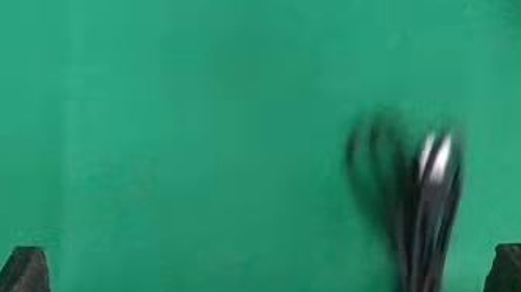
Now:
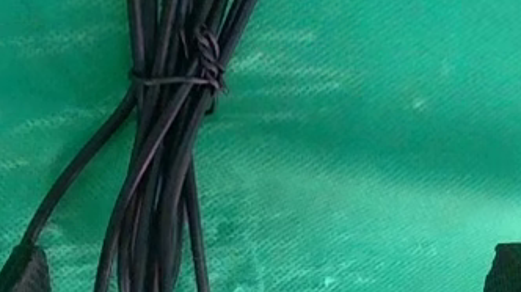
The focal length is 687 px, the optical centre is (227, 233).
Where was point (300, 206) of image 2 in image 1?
out of view
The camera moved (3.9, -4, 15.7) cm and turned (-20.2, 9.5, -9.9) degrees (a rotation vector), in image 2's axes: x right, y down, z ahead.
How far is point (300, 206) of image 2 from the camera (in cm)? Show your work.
Same point in image 1: out of view, so can't triangulate
Depth ≈ 18.1 cm
